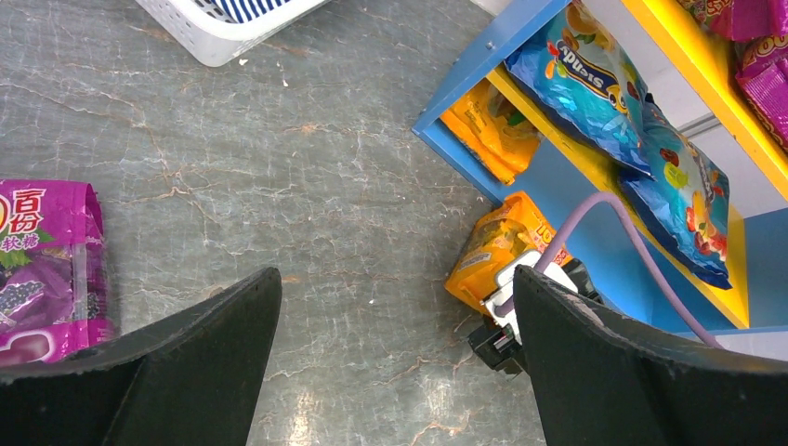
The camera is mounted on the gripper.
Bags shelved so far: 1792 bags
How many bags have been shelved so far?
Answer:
So far, 1792 bags have been shelved.
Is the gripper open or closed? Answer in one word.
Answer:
Open
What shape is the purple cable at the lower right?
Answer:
A curved arch
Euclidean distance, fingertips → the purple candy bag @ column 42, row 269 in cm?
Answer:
24.2
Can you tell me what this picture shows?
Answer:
A gripper's two dark fingers reach over a grey marbled surface, with colourful snack bags lying on it and on a blue and yellow shelf, and part of a white basket at the top.
